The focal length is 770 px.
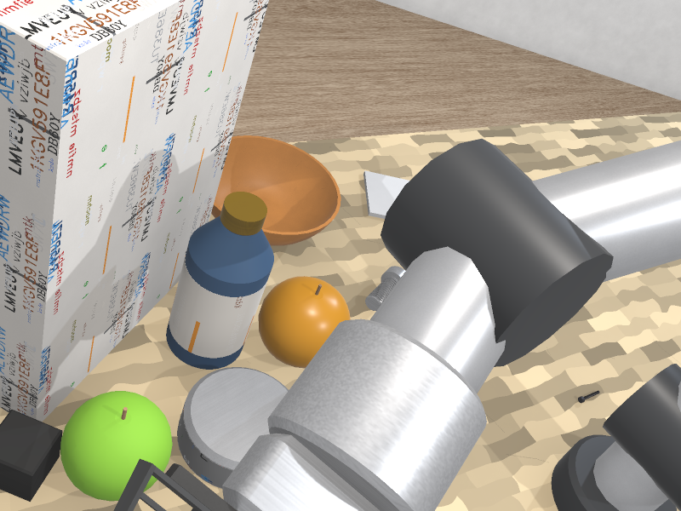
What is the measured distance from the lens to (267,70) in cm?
227.6

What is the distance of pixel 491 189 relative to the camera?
32.9 cm

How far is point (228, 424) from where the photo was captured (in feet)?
1.730

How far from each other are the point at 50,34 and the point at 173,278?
0.317 metres

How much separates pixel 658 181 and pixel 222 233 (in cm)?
28.8

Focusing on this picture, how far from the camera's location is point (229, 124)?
56.2 centimetres

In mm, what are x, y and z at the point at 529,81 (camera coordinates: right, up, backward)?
(682, 627, -2777)

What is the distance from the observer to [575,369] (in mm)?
728

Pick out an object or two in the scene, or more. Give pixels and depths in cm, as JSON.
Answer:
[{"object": "bolt", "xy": [384, 287], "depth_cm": 69.5}, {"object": "bottle", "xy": [220, 284], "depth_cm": 53.1}, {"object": "bowl", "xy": [281, 186], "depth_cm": 76.3}, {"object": "cube", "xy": [26, 453], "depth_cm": 46.9}]

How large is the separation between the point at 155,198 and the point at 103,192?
0.076m

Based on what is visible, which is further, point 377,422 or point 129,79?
point 129,79

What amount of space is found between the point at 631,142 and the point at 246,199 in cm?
75.2

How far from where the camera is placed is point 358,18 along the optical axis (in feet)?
8.864

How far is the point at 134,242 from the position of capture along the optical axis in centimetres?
50.8

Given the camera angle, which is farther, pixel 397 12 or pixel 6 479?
pixel 397 12

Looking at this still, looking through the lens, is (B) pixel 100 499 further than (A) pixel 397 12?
No

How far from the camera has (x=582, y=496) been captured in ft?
1.907

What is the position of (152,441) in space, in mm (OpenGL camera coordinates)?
(-116, -115, -476)
